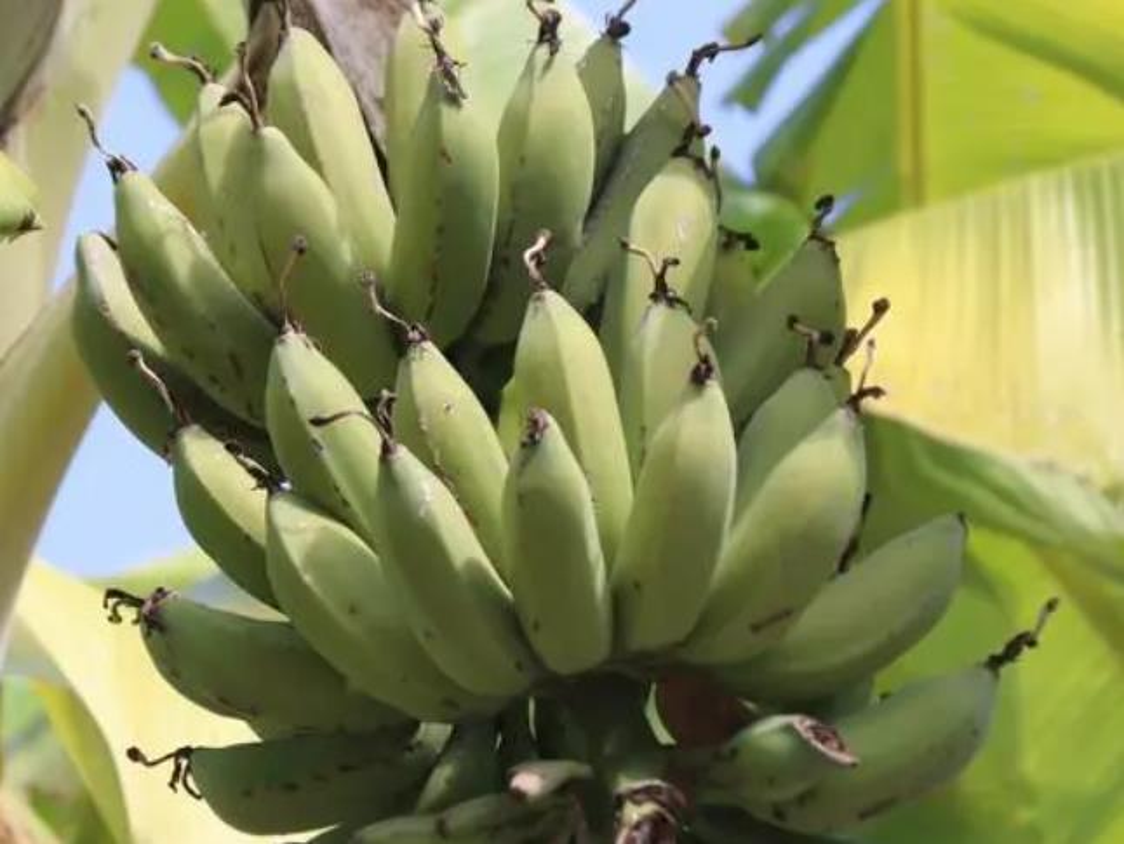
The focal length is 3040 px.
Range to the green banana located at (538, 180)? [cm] I'd say 115.5 cm.
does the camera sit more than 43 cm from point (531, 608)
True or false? true
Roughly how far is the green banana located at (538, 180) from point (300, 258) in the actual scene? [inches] Somewhere around 3.8 in.
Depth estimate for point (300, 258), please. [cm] About 113.0 cm from the camera.
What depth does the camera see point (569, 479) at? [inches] Around 39.8 in.
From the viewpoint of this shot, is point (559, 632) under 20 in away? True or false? false
